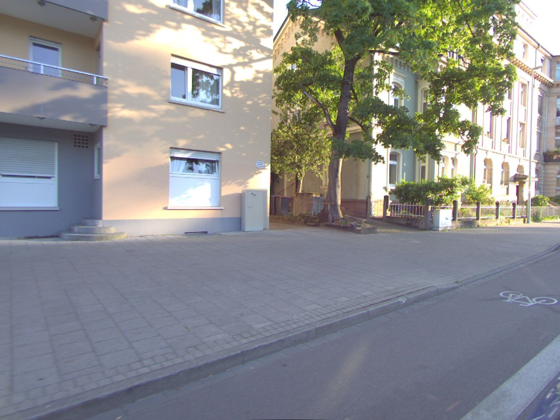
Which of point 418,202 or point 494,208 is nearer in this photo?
point 418,202

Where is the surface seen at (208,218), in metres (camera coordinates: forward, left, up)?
(11.63, 2.38, -0.26)

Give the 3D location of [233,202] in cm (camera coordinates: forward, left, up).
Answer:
(1220, 162, 26)

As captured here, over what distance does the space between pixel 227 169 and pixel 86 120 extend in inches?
171

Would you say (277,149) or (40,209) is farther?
(277,149)

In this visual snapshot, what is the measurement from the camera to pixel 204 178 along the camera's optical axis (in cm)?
1167

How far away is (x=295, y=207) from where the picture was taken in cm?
1664

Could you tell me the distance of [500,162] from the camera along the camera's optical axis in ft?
94.2

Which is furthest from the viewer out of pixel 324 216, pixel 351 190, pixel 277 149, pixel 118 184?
pixel 351 190

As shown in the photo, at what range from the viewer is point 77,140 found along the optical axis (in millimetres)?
10595

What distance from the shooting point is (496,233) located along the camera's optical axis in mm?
14753

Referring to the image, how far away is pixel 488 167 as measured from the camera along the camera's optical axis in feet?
93.1

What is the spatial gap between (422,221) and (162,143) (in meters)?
11.7

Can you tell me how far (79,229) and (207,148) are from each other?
4.36 meters

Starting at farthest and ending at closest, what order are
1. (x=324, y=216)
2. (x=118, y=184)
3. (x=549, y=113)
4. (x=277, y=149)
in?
(x=549, y=113) → (x=277, y=149) → (x=324, y=216) → (x=118, y=184)

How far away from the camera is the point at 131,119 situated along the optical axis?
33.2ft

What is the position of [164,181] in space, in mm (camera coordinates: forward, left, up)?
(10739, 3530, 856)

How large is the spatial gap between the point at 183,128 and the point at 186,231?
124 inches

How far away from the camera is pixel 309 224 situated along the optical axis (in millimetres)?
15290

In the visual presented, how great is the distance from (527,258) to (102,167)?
39.6 ft

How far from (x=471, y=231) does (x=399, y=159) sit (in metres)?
6.57

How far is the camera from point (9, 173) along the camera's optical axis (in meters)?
9.70

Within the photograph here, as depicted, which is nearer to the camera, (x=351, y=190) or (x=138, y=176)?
(x=138, y=176)
